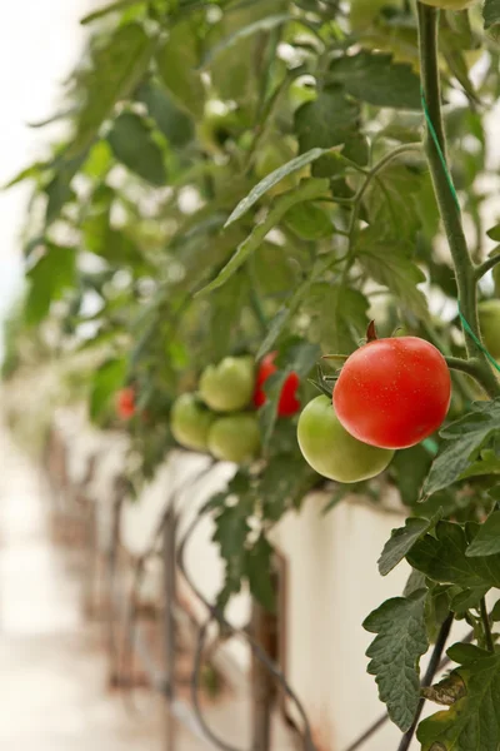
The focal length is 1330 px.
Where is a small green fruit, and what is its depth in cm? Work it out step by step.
Pixel: (235, 438)
Opposite edges: (210, 451), (258, 426)
Span in the image = √((258 − 210)² + (451 − 426)²) = 54 px
Real span ≈ 5.6 cm
Distance from the camera = focal length × real span / span in the image = 1330 × 5.6 / 54 = 137.9 cm
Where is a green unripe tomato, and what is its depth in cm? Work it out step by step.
Pixel: (336, 446)
Opposite edges: (300, 416), (375, 476)
Span in the image = √((375 − 300)² + (476 − 416)²) = 96 px
Real span ≈ 6.1 cm
Distance from the camera = focal length × real span / span in the image = 1330 × 6.1 / 96 = 84.5 cm
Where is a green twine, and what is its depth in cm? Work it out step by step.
Pixel: (439, 149)
Opposite edges: (420, 88), (459, 210)
Span in the image = √((459 − 420)² + (210 − 88)²) = 128 px
Real span ≈ 8.3 cm
Distance from the camera = focal length × real span / span in the image = 1330 × 8.3 / 128 = 86.2 cm
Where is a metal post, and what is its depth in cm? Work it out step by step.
Pixel: (170, 621)
Opposite edges: (170, 508), (170, 749)
Span in the image = 749 − 508 = 241 px
Real span ≈ 35.6 cm
Distance from the camera = focal length × real span / span in the image = 1330 × 35.6 / 241 = 196.5 cm
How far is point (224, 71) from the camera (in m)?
1.229
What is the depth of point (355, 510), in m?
1.350
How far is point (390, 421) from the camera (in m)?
0.788
